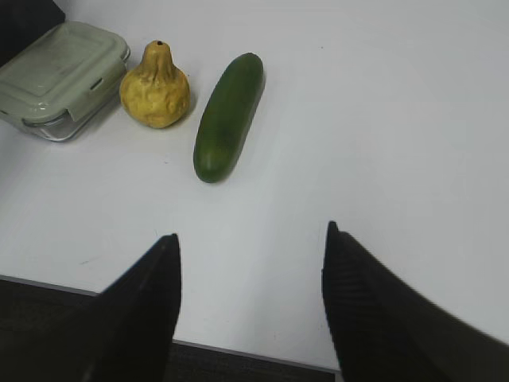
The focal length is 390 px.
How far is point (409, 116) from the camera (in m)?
0.45
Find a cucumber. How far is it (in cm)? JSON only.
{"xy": [228, 117], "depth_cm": 39.9}
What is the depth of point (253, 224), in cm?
37.3
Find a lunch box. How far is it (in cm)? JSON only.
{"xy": [60, 77], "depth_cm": 39.9}
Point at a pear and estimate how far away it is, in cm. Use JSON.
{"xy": [155, 87], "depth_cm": 39.7}
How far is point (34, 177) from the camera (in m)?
0.41
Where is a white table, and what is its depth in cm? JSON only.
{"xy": [382, 119], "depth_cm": 44.5}
